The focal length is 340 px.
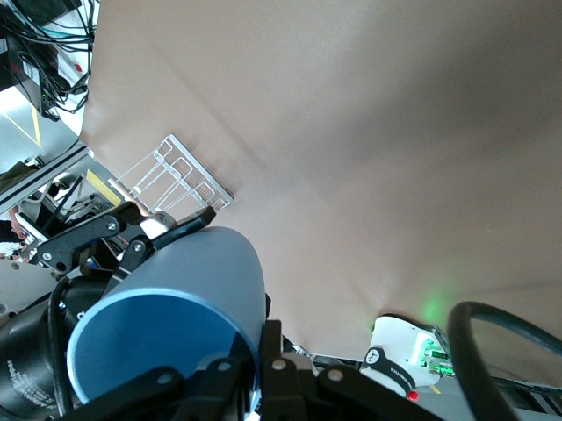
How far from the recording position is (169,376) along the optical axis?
0.110 m

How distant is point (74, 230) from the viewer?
230mm

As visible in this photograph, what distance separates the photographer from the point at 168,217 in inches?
9.07

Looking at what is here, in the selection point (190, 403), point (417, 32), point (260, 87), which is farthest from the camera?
point (260, 87)

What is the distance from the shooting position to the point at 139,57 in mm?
728

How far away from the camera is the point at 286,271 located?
1005 millimetres

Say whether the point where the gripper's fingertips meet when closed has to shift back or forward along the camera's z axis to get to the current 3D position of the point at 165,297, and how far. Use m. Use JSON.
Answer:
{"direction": "forward", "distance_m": 0.045}

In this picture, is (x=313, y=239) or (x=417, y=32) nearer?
(x=417, y=32)

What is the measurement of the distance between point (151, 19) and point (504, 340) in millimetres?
942

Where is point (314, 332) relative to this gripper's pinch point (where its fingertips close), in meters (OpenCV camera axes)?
(0.123, 0.369, 1.038)

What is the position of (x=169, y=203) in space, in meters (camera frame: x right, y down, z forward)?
(-0.369, -0.029, 1.097)

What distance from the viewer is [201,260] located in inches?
6.45

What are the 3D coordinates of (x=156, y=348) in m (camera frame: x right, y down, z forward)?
(-0.072, 0.078, 0.191)

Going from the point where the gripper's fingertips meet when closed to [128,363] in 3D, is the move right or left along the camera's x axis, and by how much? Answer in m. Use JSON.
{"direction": "left", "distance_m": 0.068}

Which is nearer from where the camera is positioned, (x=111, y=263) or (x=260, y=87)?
(x=111, y=263)

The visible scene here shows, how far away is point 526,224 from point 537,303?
0.583 feet

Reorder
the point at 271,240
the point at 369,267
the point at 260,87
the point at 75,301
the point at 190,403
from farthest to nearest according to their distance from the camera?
the point at 271,240 > the point at 369,267 > the point at 260,87 > the point at 75,301 > the point at 190,403

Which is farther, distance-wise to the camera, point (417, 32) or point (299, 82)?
point (299, 82)

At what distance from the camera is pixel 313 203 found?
731 mm

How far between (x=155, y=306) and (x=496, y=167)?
0.465 m

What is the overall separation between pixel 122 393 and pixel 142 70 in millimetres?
792

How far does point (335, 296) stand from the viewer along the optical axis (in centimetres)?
94.4

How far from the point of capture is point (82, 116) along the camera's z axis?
3.544 ft

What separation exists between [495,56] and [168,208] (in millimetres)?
979

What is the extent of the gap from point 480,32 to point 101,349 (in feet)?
1.499

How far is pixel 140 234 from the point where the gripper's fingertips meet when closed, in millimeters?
115

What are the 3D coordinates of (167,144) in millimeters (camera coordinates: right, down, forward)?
(-301, -176, 879)
